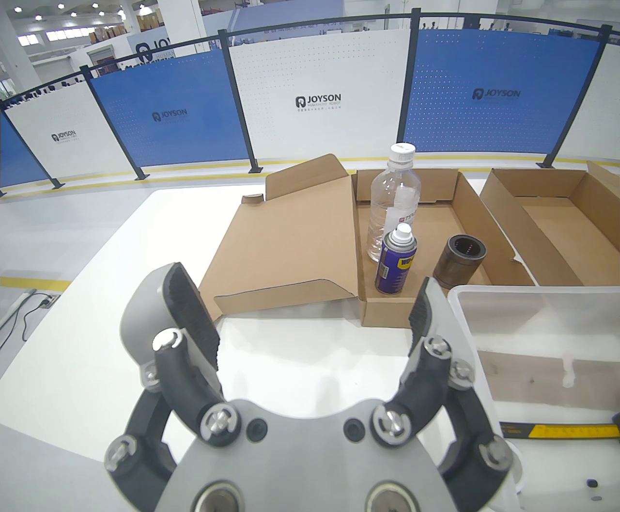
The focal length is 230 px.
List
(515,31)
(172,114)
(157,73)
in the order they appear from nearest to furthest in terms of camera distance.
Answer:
(515,31) → (157,73) → (172,114)

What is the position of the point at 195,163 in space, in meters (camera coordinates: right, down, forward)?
(-1.298, -1.203, 2.683)

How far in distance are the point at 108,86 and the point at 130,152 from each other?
0.71 meters

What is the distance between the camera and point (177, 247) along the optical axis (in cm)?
49.1

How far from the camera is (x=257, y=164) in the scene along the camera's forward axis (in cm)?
254.9

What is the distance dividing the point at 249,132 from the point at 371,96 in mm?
1195

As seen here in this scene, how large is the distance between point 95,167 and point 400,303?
410.4 cm

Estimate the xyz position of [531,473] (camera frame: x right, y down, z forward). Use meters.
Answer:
(0.227, 0.208, 0.198)

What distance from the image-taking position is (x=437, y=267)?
0.35 meters

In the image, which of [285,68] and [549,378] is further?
[285,68]

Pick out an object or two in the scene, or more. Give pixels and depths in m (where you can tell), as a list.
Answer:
- dark cylinder (460, 262): 0.308 m
- clear bottle (394, 204)
- clear bin (533, 301)
- blue spray can (396, 262): 0.302 m

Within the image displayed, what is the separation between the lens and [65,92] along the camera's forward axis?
86.29 inches

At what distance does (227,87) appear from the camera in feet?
6.67

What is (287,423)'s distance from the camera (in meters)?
0.06

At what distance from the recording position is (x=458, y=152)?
218.0cm

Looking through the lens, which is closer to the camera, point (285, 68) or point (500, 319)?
point (500, 319)

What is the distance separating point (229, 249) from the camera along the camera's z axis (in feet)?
1.49

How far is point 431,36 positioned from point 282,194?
2.12 meters
